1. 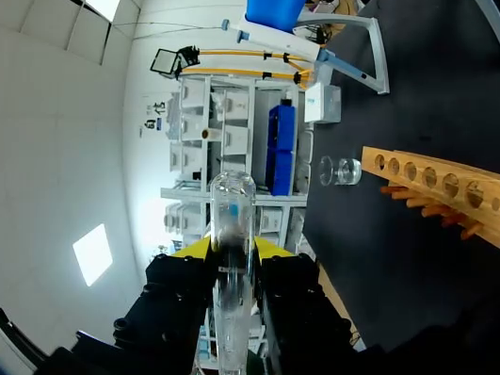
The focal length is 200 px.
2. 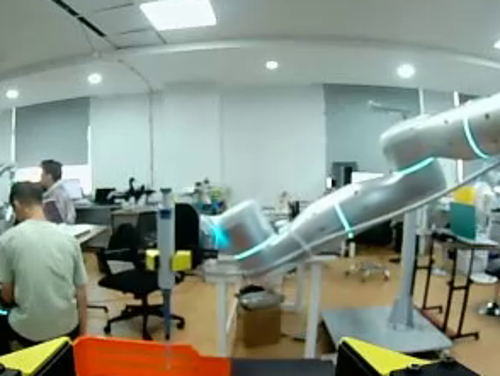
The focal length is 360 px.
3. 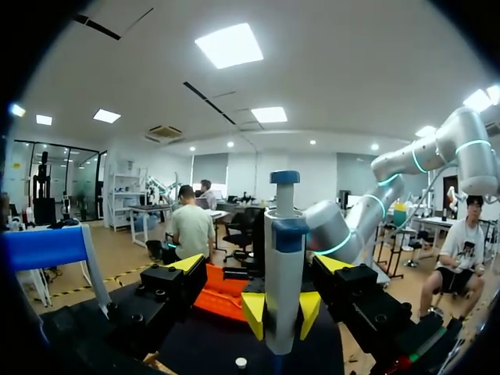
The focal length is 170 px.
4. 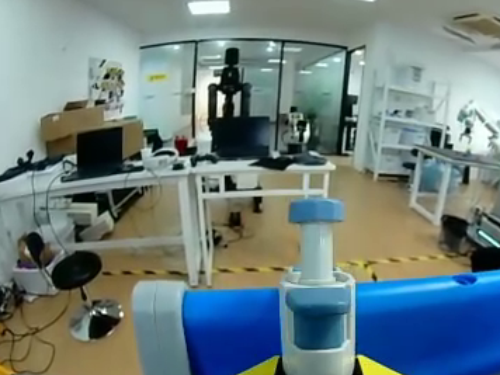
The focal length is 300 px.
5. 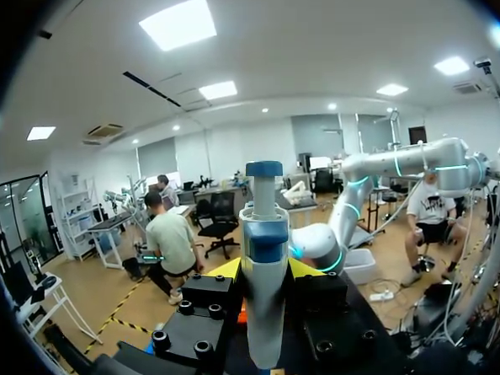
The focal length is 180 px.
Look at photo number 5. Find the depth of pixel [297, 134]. 522.1 cm
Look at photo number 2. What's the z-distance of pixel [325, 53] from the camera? 400.0 cm
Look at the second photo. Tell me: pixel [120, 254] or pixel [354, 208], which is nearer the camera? pixel [354, 208]
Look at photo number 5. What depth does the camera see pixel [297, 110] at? 459.8 cm
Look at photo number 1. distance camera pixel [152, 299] 7.3 cm
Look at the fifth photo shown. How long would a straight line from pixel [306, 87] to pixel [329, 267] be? 365.3 cm
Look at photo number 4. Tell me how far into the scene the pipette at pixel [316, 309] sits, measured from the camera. 7.8 cm
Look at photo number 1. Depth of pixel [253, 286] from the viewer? 11.7 cm
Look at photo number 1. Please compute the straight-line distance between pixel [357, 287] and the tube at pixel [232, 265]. 39.3 cm
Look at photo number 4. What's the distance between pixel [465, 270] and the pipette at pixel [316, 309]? 244.8 cm
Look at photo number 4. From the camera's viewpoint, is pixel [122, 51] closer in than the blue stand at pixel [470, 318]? no
